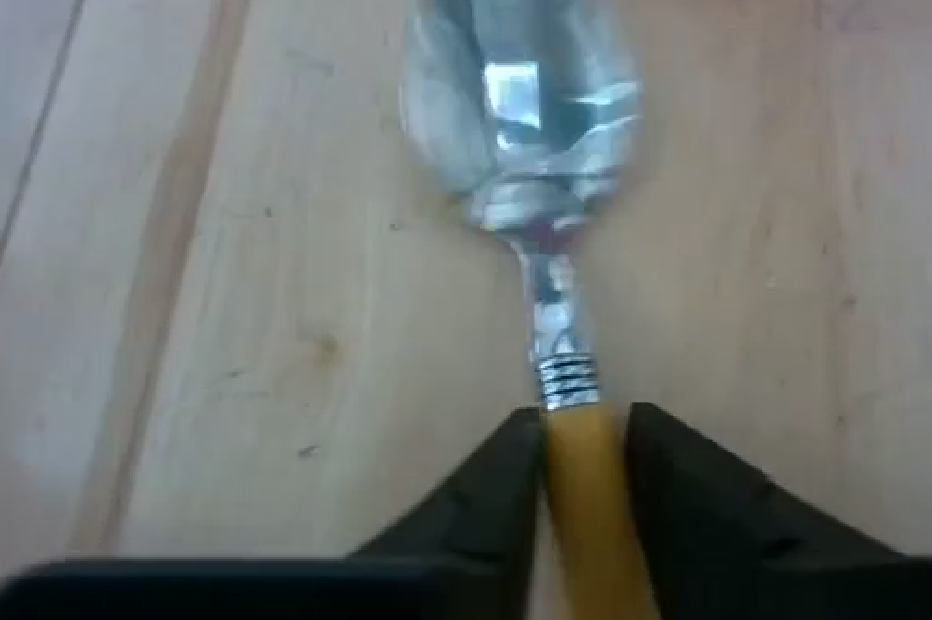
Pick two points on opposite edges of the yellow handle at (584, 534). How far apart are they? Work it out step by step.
Actual size ~ 1.1 cm
Endpoints: (557, 539), (632, 526)
Apparent size = sqrt((632 - 557)**2 + (539 - 526)**2) = 76 px
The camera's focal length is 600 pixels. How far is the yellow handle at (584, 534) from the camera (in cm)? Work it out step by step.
Distance from the camera = focal length * actual size / apparent size = 600 * 1.1 / 76 = 8.7 cm
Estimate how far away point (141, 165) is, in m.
0.12
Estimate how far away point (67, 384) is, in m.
0.11
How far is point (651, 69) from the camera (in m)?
0.11
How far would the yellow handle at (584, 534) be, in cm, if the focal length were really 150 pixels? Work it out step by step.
Distance from the camera = focal length * actual size / apparent size = 150 * 1.1 / 76 = 2.2 cm
